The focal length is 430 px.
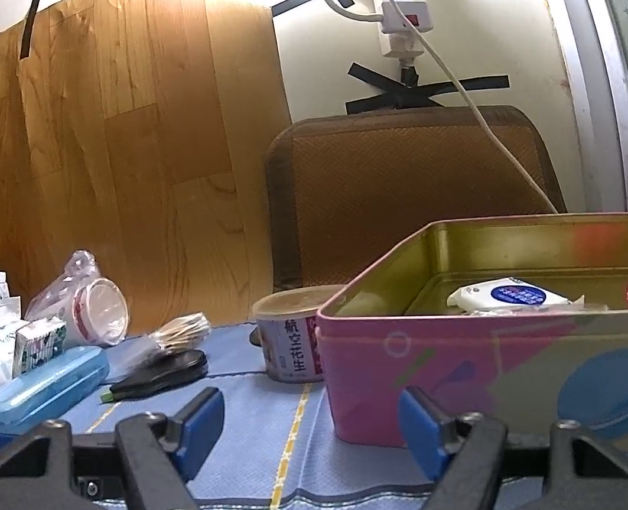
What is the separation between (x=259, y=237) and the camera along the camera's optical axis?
0.570 metres

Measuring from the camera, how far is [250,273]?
0.573m

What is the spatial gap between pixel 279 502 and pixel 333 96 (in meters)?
0.487

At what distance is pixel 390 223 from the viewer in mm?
509

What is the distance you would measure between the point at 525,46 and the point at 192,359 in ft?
1.890

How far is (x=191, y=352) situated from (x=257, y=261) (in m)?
0.230

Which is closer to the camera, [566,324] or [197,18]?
[566,324]

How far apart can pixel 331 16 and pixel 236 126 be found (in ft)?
0.640

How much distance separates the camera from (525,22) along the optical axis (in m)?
0.513

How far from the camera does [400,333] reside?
0.185 meters

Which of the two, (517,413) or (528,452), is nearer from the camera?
(528,452)

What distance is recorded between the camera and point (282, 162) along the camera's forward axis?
537 mm

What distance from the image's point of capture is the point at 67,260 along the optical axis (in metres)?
0.588

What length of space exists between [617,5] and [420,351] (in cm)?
56.0

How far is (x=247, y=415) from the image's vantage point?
260 mm

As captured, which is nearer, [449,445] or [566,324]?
[449,445]

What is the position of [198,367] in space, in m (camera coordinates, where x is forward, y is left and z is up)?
(0.335, 0.092, -0.089)

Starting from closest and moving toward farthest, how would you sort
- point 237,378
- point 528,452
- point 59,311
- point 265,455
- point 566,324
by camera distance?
point 528,452, point 566,324, point 265,455, point 237,378, point 59,311

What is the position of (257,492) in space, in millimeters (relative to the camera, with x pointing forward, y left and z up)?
(181, 26, -109)

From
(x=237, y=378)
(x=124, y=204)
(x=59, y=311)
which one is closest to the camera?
(x=237, y=378)

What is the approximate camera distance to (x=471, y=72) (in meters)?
0.531

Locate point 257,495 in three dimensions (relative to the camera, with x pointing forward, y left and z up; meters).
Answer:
(0.179, 0.026, -0.110)

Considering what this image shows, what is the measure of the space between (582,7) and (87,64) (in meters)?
0.708
